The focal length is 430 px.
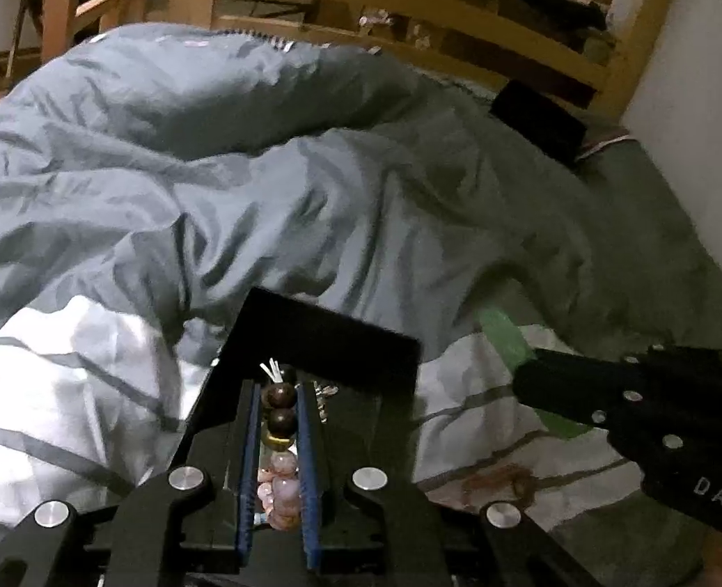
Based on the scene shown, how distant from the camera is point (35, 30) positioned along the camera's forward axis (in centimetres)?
134.2

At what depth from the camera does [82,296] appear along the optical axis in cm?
21.3

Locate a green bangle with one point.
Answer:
(507, 338)

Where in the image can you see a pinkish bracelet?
[496,484]

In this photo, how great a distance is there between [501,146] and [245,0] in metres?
1.756

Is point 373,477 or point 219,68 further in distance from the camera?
point 219,68

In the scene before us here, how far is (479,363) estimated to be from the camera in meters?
0.311

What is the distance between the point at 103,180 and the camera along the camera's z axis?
294mm

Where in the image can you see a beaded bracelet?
(282, 463)

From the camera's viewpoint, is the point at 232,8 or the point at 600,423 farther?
the point at 232,8

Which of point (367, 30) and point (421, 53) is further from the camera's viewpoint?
point (367, 30)

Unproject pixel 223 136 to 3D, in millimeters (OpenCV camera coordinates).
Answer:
(-139, -166, 414)

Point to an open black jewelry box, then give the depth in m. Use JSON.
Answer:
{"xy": [326, 338], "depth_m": 0.283}

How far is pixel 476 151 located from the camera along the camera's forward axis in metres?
0.496

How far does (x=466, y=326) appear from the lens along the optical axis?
1.064 ft

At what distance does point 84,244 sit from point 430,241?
283 mm

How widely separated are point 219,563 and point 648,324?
575 mm

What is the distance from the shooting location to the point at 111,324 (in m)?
0.212

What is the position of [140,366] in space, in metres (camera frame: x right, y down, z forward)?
(-0.123, 0.042, 0.218)

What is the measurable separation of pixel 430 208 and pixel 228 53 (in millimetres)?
277

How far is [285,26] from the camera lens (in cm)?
77.0
